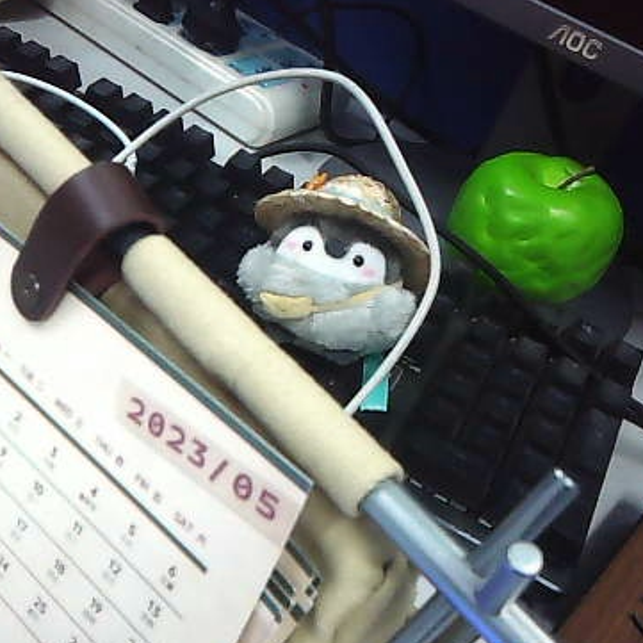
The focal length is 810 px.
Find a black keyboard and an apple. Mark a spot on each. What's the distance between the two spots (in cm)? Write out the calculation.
Black keyboard: at (488, 410), depth ≈ 32.7 cm
Apple: at (540, 214), depth ≈ 38.1 cm
Gap across the image ≈ 9.9 cm
Depth gap = 38.1 - 32.7 = 5.4 cm
Straight-line distance = √(gap across the image² + depth gap²) = √(9.9² + 5.4²) = 11.3 cm
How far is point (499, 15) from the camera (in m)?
0.378
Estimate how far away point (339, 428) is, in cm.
13.9
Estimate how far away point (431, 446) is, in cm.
31.0
